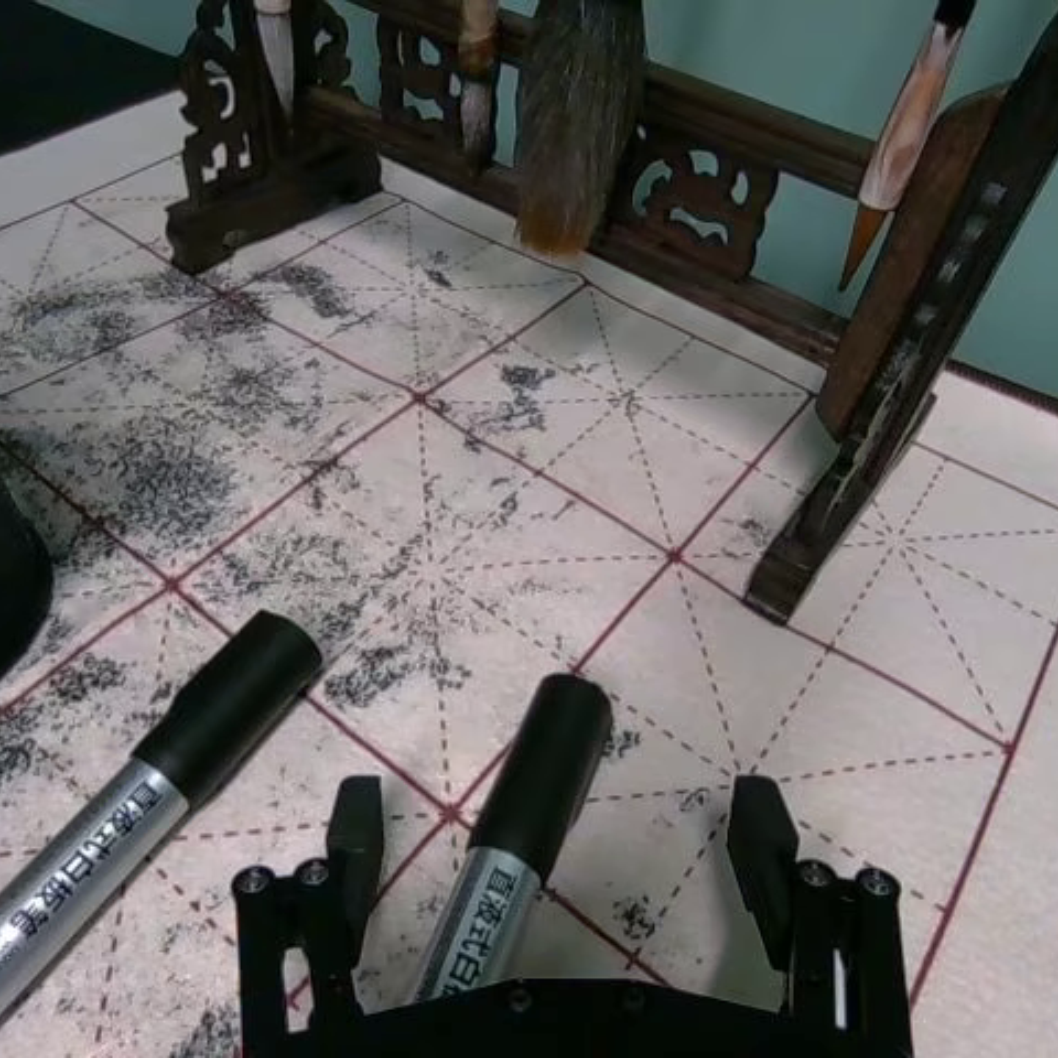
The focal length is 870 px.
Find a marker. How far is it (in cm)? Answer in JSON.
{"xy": [236, 699], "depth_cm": 19.9}
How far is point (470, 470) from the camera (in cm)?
27.4
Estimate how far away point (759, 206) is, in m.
0.230
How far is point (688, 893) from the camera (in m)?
0.191
